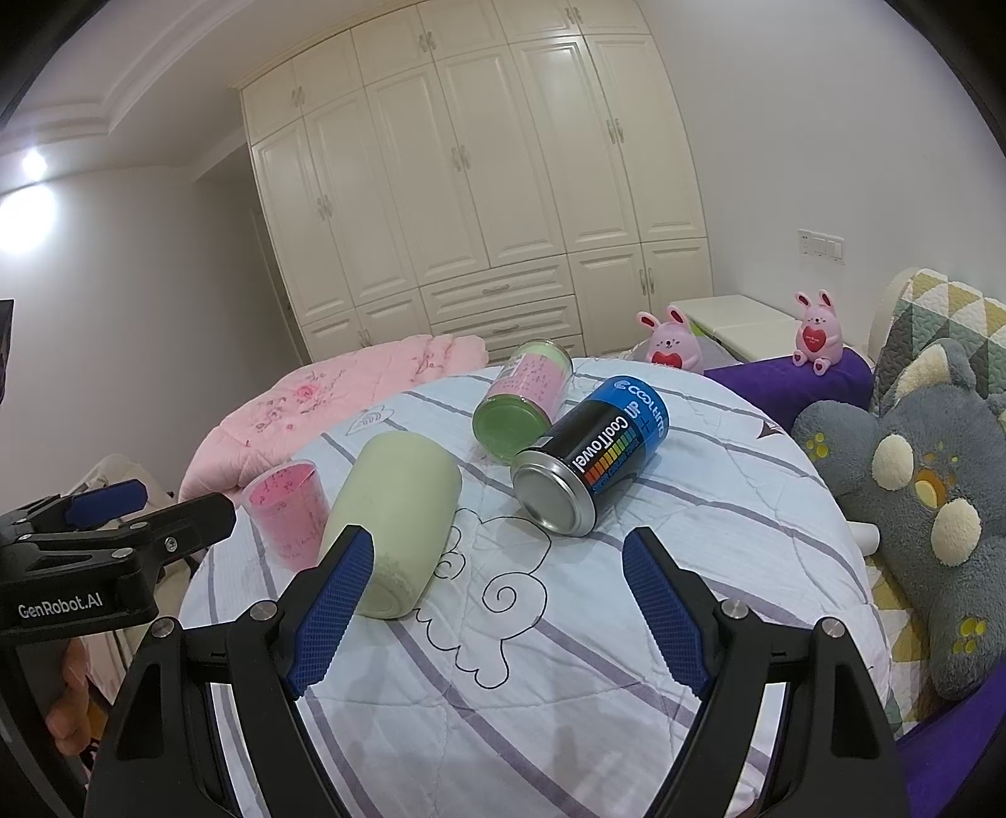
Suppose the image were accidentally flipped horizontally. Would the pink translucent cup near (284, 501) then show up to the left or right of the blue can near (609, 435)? right
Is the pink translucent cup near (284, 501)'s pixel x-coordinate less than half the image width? yes
